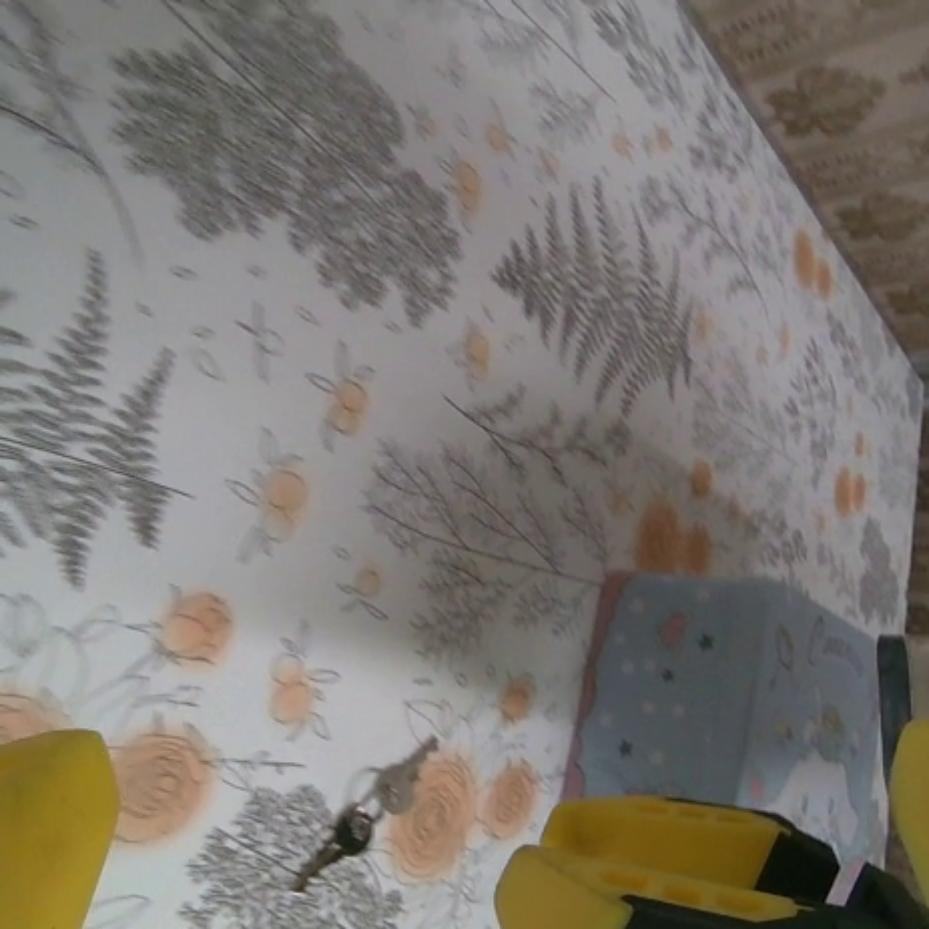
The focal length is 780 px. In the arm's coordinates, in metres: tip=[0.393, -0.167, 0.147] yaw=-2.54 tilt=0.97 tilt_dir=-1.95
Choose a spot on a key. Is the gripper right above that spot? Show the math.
Key: pixel (360, 817)
Spot straight below the gripper: (63, 641)
Gap right in the image ≈ 0.088 m
Gap up in the image ≈ -0.069 m
Image right, in the arm's axes = (cos(yaw), sin(yaw)) = (cos(-2.54), sin(-2.54)) = (-0.824, -0.566)
Image up, in the arm's axes = (-sin(yaw), cos(yaw)) = (0.566, -0.824)
Move = gap right × image right + gap up × image up = 0.088 × (-0.824, -0.566) + (-0.069) × (0.566, -0.824) = (-0.112, 0.007) m
Target = tip + move = (0.393, -0.167) + (-0.112, 0.007) = (0.281, -0.160) m
Distance to move = √((-0.112)² + 0.007²) = 0.112 m
Lined up (within 0.02 m)? 0.112 ≥ 0.02, so no
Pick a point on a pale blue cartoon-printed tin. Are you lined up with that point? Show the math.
Pale blue cartoon-printed tin: pixel (741, 695)
Spot straight below the gripper: (63, 641)
Gap right in the image ≈ 0.208 m
Gap up in the image ≈ -0.043 m
Image right, in the arm's axes = (cos(yaw), sin(yaw)) = (cos(-2.54), sin(-2.54)) = (-0.824, -0.566)
Image up, in the arm's axes = (-sin(yaw), cos(yaw)) = (0.566, -0.824)
Move = gap right × image right + gap up × image up = 0.208 × (-0.824, -0.566) + (-0.043) × (0.566, -0.824) = (-0.196, -0.082) m
Target = tip + move = (0.393, -0.167) + (-0.196, -0.082) = (0.197, -0.249) m
Distance to move = √((-0.196)² + (-0.082)²) = 0.212 m
Lined up (within 0.02 m)? 0.212 ≥ 0.02, so no
